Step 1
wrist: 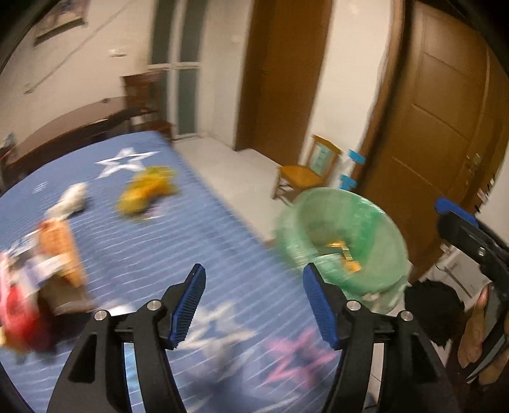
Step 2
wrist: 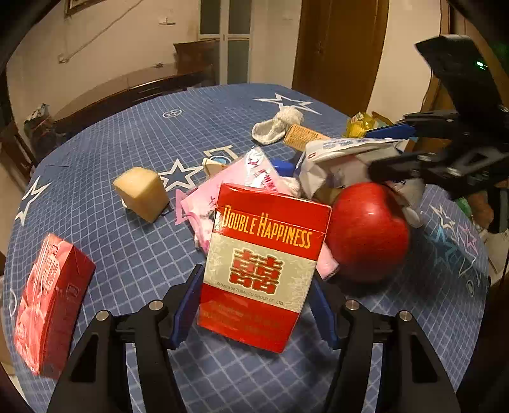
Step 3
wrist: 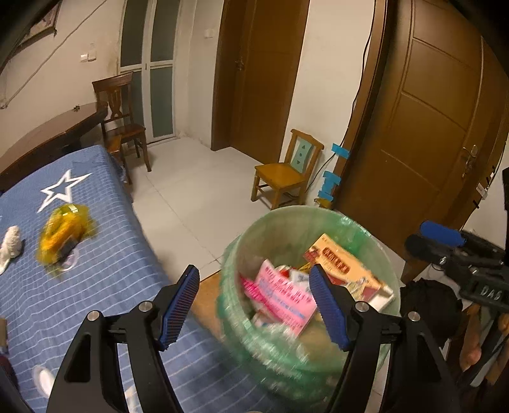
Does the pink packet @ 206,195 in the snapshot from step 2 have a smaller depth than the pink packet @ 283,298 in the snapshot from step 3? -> yes
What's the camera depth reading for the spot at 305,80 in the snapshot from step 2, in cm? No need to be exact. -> 168 centimetres
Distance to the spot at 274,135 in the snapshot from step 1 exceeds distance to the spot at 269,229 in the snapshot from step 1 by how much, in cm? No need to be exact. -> 58 centimetres
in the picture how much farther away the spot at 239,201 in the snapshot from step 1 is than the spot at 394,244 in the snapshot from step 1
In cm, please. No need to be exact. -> 111 centimetres
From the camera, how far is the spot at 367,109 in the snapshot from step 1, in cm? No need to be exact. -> 91 centimetres
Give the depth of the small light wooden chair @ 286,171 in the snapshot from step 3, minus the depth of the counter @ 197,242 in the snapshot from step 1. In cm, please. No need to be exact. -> 100 centimetres
